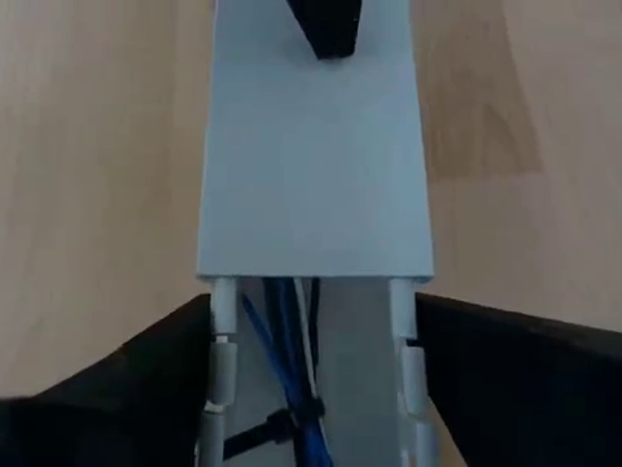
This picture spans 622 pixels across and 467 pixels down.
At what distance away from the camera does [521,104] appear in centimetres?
15.0

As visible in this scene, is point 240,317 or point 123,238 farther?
point 123,238

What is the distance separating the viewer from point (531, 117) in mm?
149

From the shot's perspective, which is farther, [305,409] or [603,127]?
[603,127]

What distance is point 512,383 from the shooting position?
0.235 ft

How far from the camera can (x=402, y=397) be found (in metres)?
0.09

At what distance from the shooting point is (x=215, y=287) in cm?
9.4

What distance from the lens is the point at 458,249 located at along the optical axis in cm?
13.5

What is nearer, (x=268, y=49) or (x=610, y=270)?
(x=268, y=49)

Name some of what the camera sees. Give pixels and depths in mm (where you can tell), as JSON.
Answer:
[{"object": "cables", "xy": [293, 350]}, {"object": "flat white cover", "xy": [316, 169], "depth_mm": 103}, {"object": "small black tie", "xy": [281, 427]}]

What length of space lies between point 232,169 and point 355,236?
0.03 metres

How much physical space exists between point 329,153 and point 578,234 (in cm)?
8.6

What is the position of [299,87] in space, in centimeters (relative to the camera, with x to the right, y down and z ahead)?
(-0.3, -3.8, 10.9)

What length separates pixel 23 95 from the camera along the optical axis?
6.09 inches

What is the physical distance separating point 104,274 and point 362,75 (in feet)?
0.33

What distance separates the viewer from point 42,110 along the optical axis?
0.15 meters

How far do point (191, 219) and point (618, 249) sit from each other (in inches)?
5.27

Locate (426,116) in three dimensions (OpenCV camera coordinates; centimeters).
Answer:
(4.0, -4.1, 14.9)
